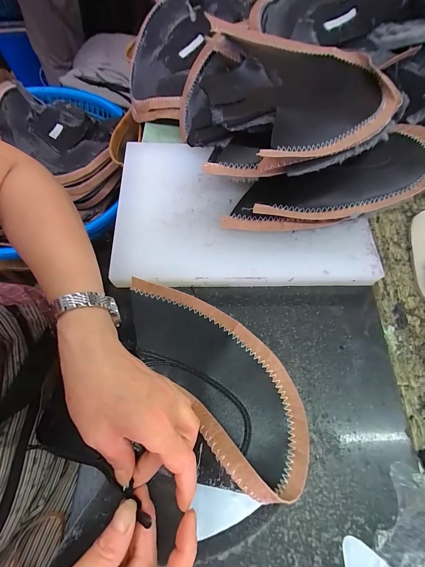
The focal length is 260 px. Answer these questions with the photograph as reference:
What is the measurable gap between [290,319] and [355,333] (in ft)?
0.23

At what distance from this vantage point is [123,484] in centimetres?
19.8

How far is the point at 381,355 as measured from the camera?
0.28 m

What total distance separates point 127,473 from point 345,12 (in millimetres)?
659

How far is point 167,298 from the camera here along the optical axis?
0.912 feet

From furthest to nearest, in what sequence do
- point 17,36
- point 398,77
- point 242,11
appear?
point 17,36
point 242,11
point 398,77

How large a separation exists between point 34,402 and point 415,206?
57.5 centimetres

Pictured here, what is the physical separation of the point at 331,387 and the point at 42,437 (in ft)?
0.89

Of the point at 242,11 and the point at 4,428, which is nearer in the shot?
the point at 4,428

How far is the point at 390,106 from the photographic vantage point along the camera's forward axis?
0.30 m

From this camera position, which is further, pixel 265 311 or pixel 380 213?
pixel 380 213

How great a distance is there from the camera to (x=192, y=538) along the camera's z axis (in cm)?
17.3

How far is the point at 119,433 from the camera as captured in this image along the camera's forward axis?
0.585 feet

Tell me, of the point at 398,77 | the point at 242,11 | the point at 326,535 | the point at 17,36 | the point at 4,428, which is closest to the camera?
the point at 326,535

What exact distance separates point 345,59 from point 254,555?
0.55 m

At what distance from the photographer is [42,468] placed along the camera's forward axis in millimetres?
280

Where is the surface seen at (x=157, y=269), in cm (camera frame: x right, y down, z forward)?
(-5.9, -1.5, 28.3)

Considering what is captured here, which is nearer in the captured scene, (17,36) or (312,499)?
(312,499)

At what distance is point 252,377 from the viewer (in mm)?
255

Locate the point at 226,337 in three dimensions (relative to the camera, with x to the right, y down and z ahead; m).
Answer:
(0.015, 0.055, 0.266)

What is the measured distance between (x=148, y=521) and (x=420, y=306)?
376mm

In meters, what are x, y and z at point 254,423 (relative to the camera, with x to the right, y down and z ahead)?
(0.038, 0.127, 0.238)

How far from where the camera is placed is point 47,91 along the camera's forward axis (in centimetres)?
74.5
